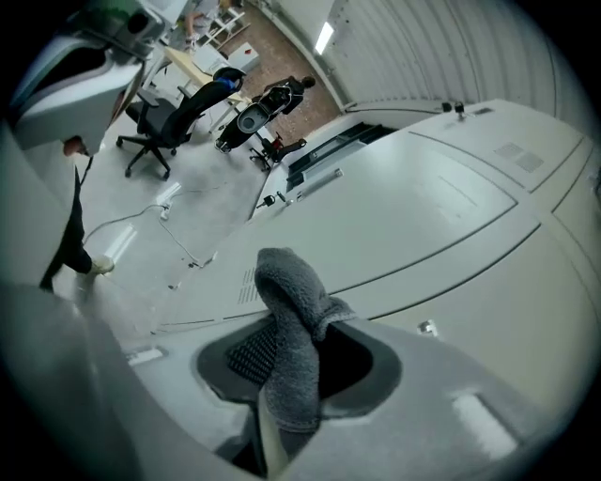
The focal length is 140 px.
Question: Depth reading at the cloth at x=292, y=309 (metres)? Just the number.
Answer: 0.088

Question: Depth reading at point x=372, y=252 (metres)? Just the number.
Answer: 0.132

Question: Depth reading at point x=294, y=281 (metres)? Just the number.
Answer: 0.091

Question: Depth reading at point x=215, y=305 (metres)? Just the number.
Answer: 0.253

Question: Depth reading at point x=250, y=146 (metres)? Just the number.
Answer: 2.998

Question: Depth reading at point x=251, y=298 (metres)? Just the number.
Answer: 0.201

